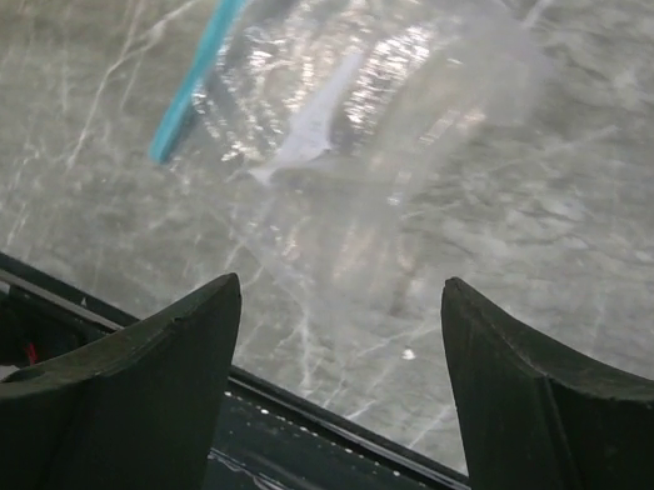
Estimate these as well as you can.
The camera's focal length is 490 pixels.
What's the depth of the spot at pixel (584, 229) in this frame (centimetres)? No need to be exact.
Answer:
approximately 30 centimetres
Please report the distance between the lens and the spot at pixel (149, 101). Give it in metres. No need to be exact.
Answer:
approximately 0.44 metres
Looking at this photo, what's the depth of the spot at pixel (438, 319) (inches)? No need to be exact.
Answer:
approximately 14 inches
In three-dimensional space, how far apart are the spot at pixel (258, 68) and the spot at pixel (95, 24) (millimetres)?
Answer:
approximately 182 millimetres
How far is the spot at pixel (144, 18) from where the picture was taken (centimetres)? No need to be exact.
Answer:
approximately 43 centimetres
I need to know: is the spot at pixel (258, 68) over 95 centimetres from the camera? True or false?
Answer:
false
